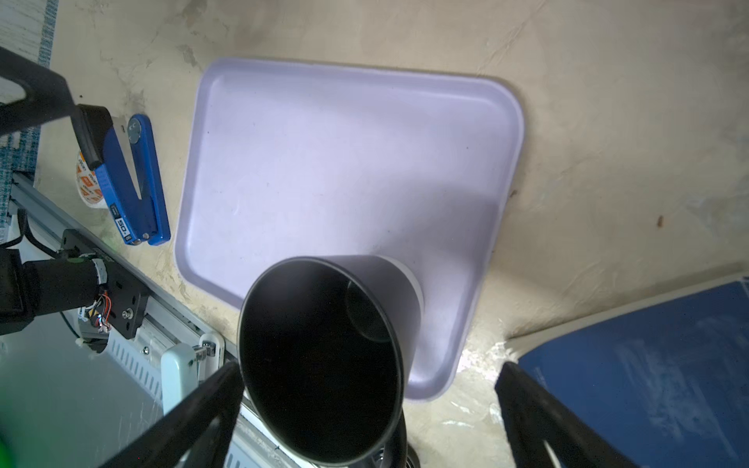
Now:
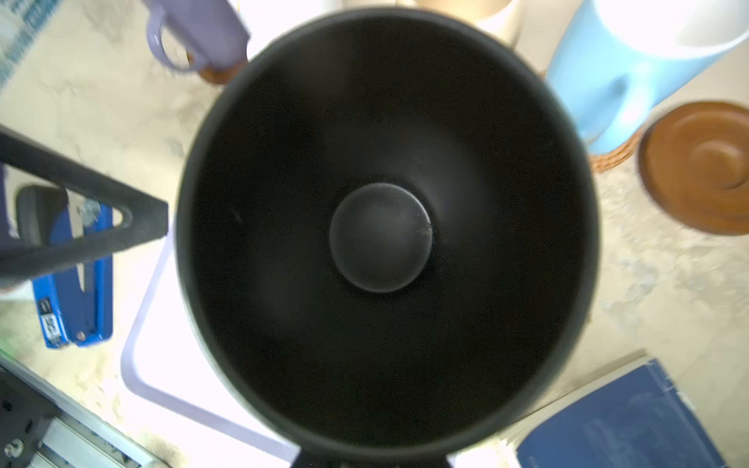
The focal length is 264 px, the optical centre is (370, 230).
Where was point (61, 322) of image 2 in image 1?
[128, 224]
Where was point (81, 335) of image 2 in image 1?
[146, 235]
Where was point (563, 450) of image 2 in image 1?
[582, 366]
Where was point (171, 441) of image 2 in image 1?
[222, 318]
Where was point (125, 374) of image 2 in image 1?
[180, 266]
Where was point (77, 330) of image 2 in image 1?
[143, 231]
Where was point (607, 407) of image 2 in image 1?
[657, 328]
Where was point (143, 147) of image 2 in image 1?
[162, 60]
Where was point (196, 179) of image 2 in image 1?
moved
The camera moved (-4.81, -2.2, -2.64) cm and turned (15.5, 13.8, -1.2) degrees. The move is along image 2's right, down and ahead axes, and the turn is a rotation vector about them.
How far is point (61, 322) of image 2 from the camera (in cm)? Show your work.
Match in image 1: (128, 224)
Lens distortion: small
Without the rotation = (128, 224) rotated by (-15.5, -13.8, 1.2) degrees = (-39, 300)
Shift in x = -39 − 61 = -100 px
Pixels from centre = -39 − 370 = -409 px
Depth = (focal length × move right − pixels from centre × move ahead) ÷ shift = (264 × (-4.81) − (-409) × (-2.64)) ÷ (-100) = (-1269.84 − 1079.76) ÷ (-100) = -2349.6 ÷ (-100) = 23.5 cm
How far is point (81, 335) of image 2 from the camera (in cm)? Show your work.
Match in image 1: (146, 235)
Lens distortion: small
Without the rotation = (146, 235) rotated by (-15.5, -13.8, 1.2) degrees = (-13, 315)
Shift in x = -13 − 81 = -94 px
Pixels from centre = -13 − 370 = -383 px
Depth = (focal length × move right − pixels from centre × move ahead) ÷ shift = (264 × (-4.81) − (-383) × (-2.64)) ÷ (-94) = (-1269.84 − 1011.12) ÷ (-94) = -2280.96 ÷ (-94) = 24.3 cm
